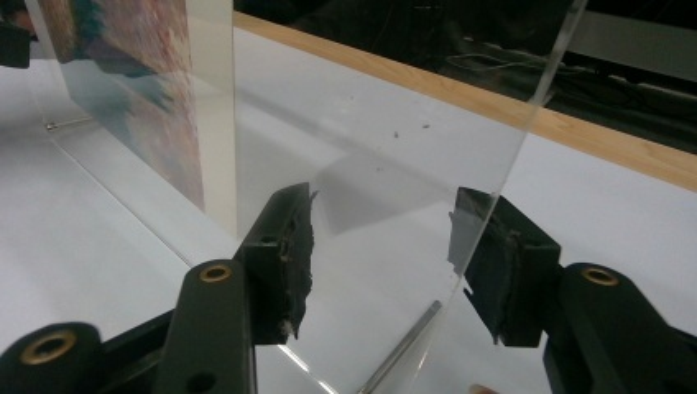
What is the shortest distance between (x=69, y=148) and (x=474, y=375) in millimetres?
327

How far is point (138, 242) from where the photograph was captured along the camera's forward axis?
0.216 metres

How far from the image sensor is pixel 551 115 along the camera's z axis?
0.362 metres

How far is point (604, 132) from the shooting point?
34.1 cm

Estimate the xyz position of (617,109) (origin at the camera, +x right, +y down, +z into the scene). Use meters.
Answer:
(1.206, -0.392, 1.587)

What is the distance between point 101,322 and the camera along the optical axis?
17.8 cm

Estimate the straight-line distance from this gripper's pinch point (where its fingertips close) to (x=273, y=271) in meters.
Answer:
0.046

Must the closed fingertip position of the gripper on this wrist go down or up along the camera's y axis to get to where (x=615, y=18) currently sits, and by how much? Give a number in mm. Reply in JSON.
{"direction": "up", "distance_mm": 657}

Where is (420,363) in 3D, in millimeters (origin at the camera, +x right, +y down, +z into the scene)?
(33, 78, 165)

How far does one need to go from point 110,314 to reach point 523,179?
0.889 ft

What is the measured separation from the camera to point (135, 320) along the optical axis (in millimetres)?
179

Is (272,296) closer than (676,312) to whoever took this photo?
Yes

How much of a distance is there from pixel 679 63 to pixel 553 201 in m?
1.550

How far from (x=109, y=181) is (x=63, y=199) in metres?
0.029

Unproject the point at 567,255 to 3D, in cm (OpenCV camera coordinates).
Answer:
(13.0, 3.5, 21.1)

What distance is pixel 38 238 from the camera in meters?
0.217

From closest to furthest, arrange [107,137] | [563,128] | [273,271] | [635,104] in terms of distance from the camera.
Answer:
1. [273,271]
2. [107,137]
3. [563,128]
4. [635,104]

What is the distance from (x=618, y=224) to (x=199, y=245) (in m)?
0.264

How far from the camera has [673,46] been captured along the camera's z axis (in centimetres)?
126.1

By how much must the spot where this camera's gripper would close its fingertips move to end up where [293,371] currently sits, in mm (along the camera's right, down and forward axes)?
(-34, 74, 51)

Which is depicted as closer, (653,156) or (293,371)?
(293,371)

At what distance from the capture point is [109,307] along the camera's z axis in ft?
0.605

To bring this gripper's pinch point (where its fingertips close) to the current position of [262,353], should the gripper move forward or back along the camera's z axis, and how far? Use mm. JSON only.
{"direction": "forward", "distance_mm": 56}

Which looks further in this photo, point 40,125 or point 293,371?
point 40,125

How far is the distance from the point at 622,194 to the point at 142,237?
32.2 cm

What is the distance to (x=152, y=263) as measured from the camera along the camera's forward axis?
0.204m

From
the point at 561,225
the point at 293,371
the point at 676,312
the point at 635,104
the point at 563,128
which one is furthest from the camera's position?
the point at 635,104
